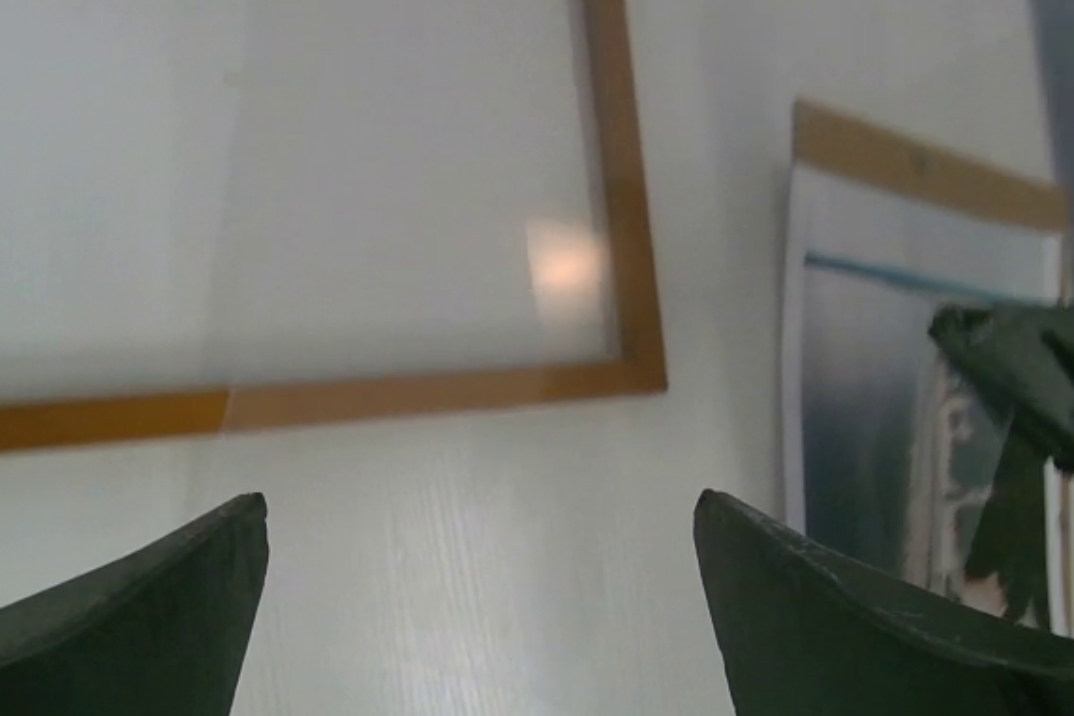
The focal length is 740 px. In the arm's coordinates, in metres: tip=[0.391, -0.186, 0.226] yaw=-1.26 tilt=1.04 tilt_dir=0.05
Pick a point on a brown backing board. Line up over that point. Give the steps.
Brown backing board: at (79, 421)
Going straight down, the gripper lands at: (301, 506)
Offset right in the picture ≈ -0.092 m
Offset up in the picture ≈ 0.035 m
Picture right, in the arm's axes = (cos(yaw), sin(yaw)) = (cos(-1.26), sin(-1.26)) = (0.306, -0.952)
Picture up, in the arm's axes = (-sin(yaw), cos(yaw)) = (0.952, 0.306)
Move = offset right × picture right + offset up × picture up = -0.092 × (0.306, -0.952) + 0.035 × (0.952, 0.306) = (0.005, 0.098) m
Target = tip + move = (0.391, -0.186) + (0.005, 0.098) = (0.396, -0.088) m
Distance to move = √(0.005² + 0.098²) = 0.098 m
Lined up before the move (within 0.02 m)? 0.098 ≥ 0.02, so no
